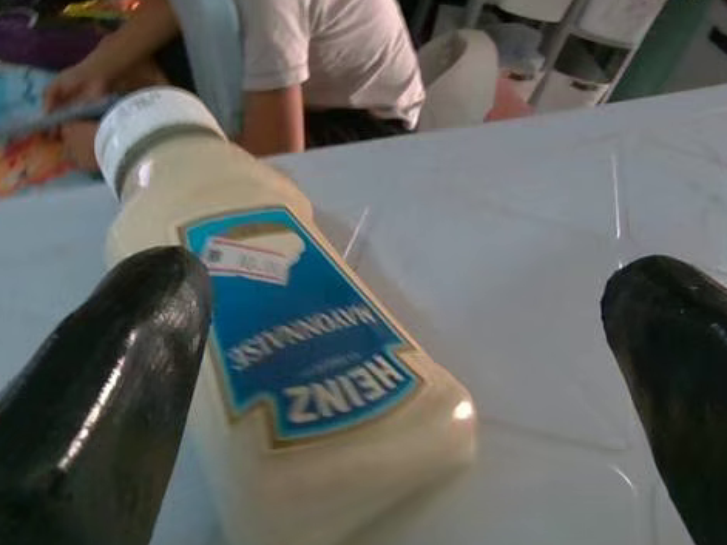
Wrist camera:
how far between the bottle at <286, 374> and the surface at <321, 538>
Give it in inches. Number only.
1.3
how far between the surface at <108, 158> and the surface at <557, 138>
Give it in inches. Number only.
8.7
how far between the surface at <272, 470> and the surface at <261, 291>
Give it in inches. Number only.
1.7
how far between the surface at <377, 348> and the surface at <249, 48>
Give it in inches. Number only.
24.2
whats closer to the camera the surface at <557, 138> or the surface at <261, 291>
surface at <261, 291>
camera to the bottle at <286, 374> distance pls
Give it in inches. Number only.
5.2
Report the depth value at the surface at <272, 470>. Give it in inches. Number only.
4.7
